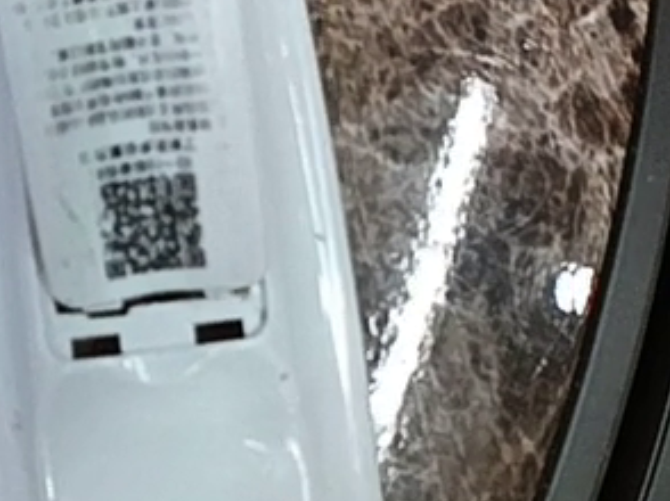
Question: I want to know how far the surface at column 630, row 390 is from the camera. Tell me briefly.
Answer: The distance from the camera to the surface at column 630, row 390 is 118 mm.

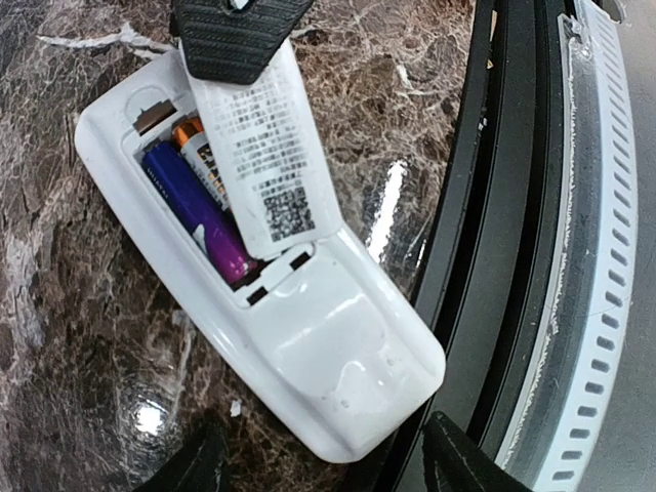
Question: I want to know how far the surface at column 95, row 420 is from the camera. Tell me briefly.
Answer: The distance from the camera to the surface at column 95, row 420 is 88 mm.

